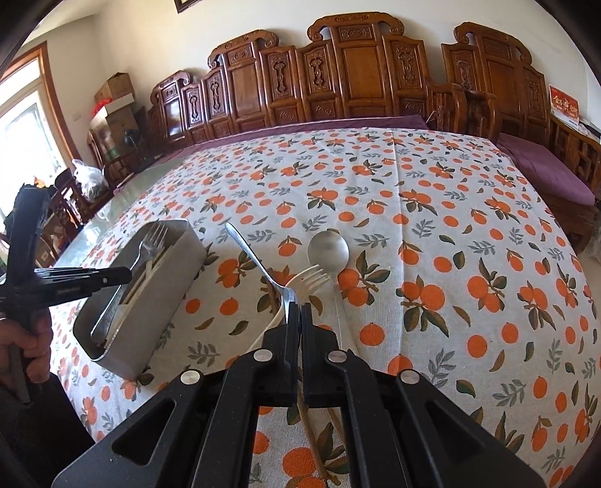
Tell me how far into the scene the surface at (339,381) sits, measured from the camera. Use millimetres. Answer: 71 millimeters
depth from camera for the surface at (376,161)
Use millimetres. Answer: 393 millimeters
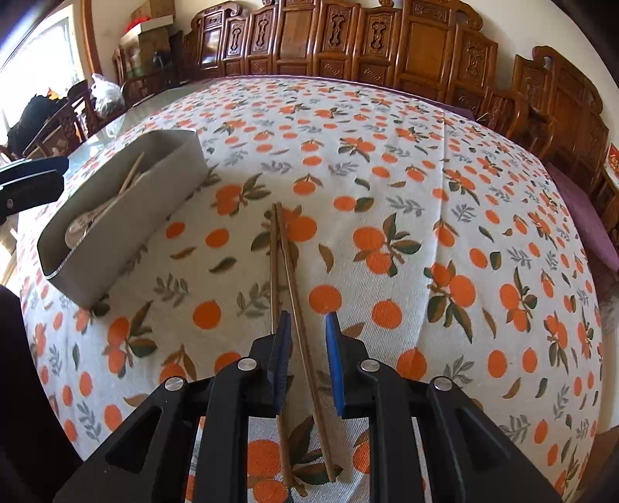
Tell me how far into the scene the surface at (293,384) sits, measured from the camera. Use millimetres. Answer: 124 millimeters
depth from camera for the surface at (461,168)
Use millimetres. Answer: 260 millimeters
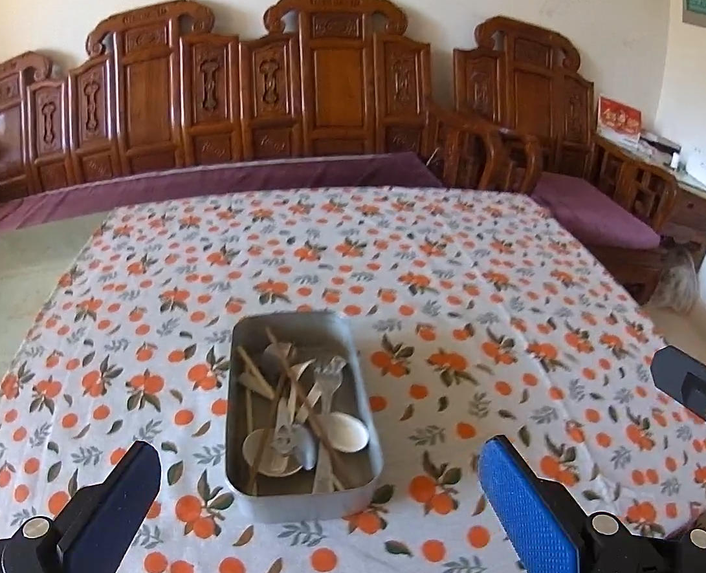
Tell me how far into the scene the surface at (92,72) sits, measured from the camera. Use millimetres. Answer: 1157 millimeters
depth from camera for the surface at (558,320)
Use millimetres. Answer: 532 millimeters
